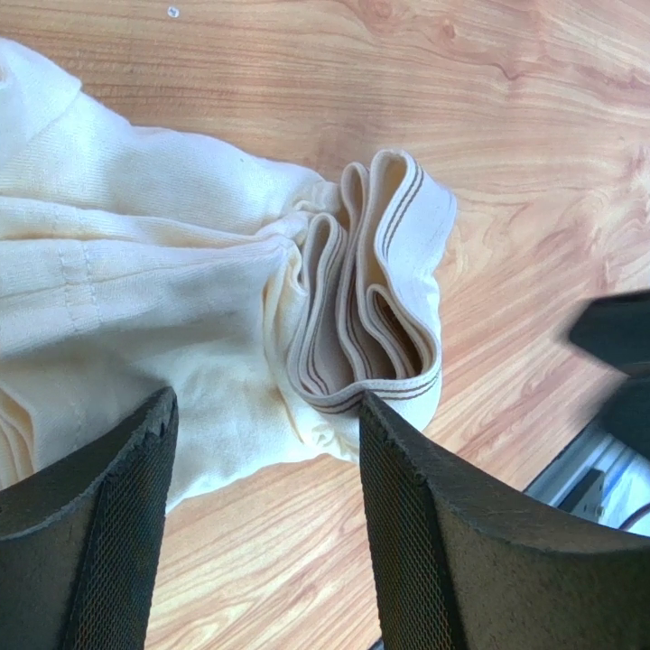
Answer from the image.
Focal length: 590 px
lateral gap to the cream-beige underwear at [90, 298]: Left: 3 centimeters.
